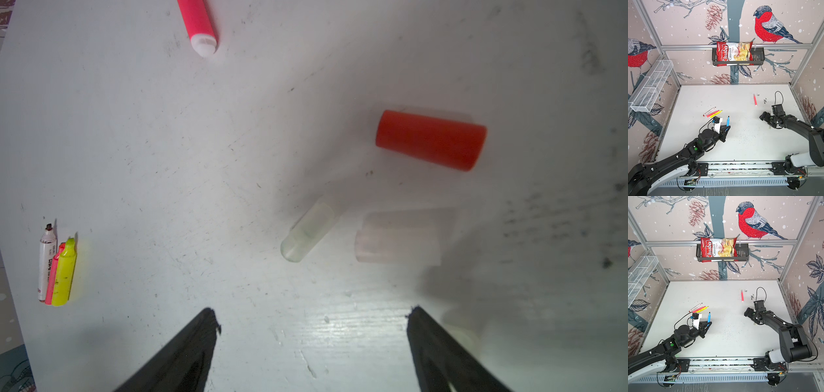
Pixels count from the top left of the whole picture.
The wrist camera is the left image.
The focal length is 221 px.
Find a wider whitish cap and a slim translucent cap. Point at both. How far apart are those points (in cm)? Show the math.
Wider whitish cap: at (401, 238), depth ≈ 10.8 cm
Slim translucent cap: at (307, 232), depth ≈ 13.1 cm
Difference across the image ≈ 4.6 cm
Depth difference = 13.1 − 10.8 = 2.3 cm
Straight-line distance = √(difference across the image² + depth difference²) = √(4.6² + 2.3²) = 5.1 cm
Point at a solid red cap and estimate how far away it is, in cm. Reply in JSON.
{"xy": [432, 139], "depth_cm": 8.6}
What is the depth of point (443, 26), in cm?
9.1
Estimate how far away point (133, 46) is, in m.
0.189
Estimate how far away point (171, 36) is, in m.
0.166
